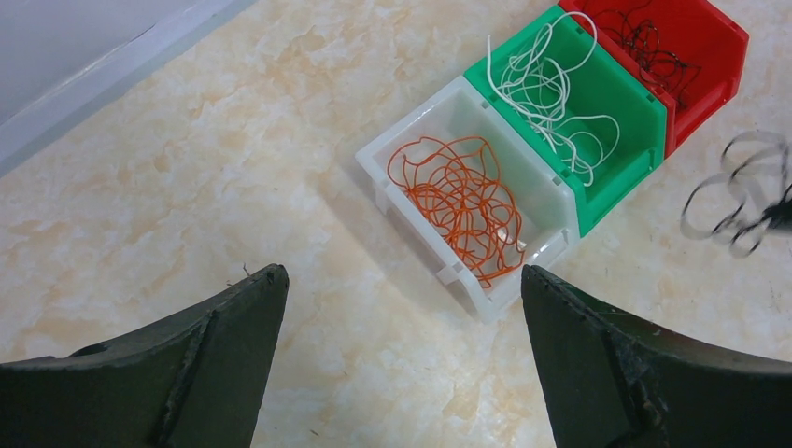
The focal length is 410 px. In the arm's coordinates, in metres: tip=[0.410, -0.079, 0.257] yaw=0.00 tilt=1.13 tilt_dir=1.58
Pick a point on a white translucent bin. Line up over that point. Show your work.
White translucent bin: at (455, 116)
Spot straight below the gripper: (406, 311)
Gap right in the picture ≈ 0.045 m
Gap up in the picture ≈ 0.176 m
Picture right, in the arm's axes = (cos(yaw), sin(yaw)) = (cos(0.00), sin(0.00)) = (1.000, 0.000)
Picture up, in the arm's axes = (-sin(yaw), cos(yaw)) = (0.000, 1.000)
Move = gap right · picture right + gap up · picture up = 0.045 · (1.000, 0.000) + 0.176 · (0.000, 1.000) = (0.045, 0.176) m
Goal = tip + move = (0.410, -0.079) + (0.045, 0.176) = (0.455, 0.097) m
Length of the move = √(0.045² + 0.176²) = 0.182 m
Lined up already (within 0.02 m)? 0.182 ≥ 0.02, so no
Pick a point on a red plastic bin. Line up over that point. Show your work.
Red plastic bin: at (700, 35)
Spot straight below the gripper: (406, 311)
Gap right in the picture ≈ 0.295 m
Gap up in the picture ≈ 0.271 m
Picture right, in the arm's axes = (cos(yaw), sin(yaw)) = (cos(0.00), sin(0.00)) = (1.000, 0.000)
Picture up, in the arm's axes = (-sin(yaw), cos(yaw)) = (0.000, 1.000)
Move = gap right · picture right + gap up · picture up = 0.295 · (1.000, 0.000) + 0.271 · (0.000, 1.000) = (0.295, 0.271) m
Goal = tip + move = (0.410, -0.079) + (0.295, 0.271) = (0.705, 0.192) m
Length of the move = √(0.295² + 0.271²) = 0.401 m
Lined up already (within 0.02 m)? 0.401 ≥ 0.02, so no
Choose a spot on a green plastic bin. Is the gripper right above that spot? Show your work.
Green plastic bin: at (609, 92)
Spot straight below the gripper: (406, 311)
Gap right in the picture ≈ 0.192 m
Gap up in the picture ≈ 0.201 m
Picture right, in the arm's axes = (cos(yaw), sin(yaw)) = (cos(0.00), sin(0.00)) = (1.000, 0.000)
Picture up, in the arm's axes = (-sin(yaw), cos(yaw)) = (0.000, 1.000)
Move = gap right · picture right + gap up · picture up = 0.192 · (1.000, 0.000) + 0.201 · (0.000, 1.000) = (0.192, 0.201) m
Goal = tip + move = (0.410, -0.079) + (0.192, 0.201) = (0.602, 0.122) m
Length of the move = √(0.192² + 0.201²) = 0.278 m
Lined up (within 0.02 m)? 0.278 ≥ 0.02, so no
